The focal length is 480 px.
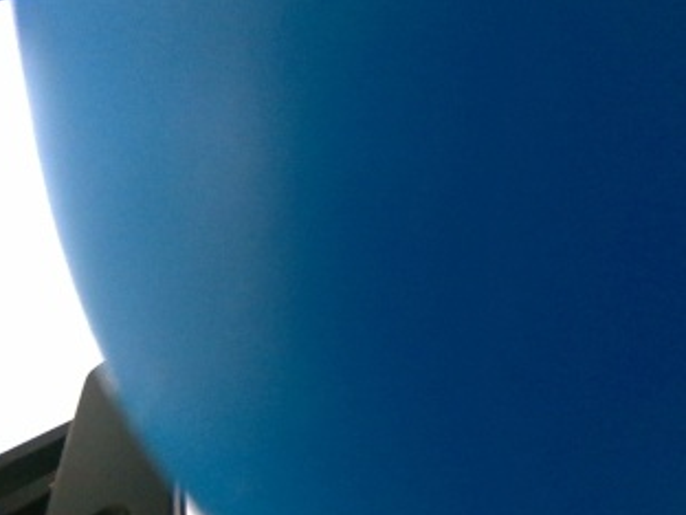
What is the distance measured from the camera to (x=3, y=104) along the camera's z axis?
0.870 ft

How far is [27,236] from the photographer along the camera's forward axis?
0.682ft

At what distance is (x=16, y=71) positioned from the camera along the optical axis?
28.4 centimetres

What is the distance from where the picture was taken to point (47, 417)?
0.526 ft

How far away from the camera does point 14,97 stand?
0.269m

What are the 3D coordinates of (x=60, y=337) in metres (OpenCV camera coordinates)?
(-0.108, 0.031, 0.179)

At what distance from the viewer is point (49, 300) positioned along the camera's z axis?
0.619ft

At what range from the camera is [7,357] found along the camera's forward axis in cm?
17.3

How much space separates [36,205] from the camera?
0.219 metres

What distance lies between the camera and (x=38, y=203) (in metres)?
0.220
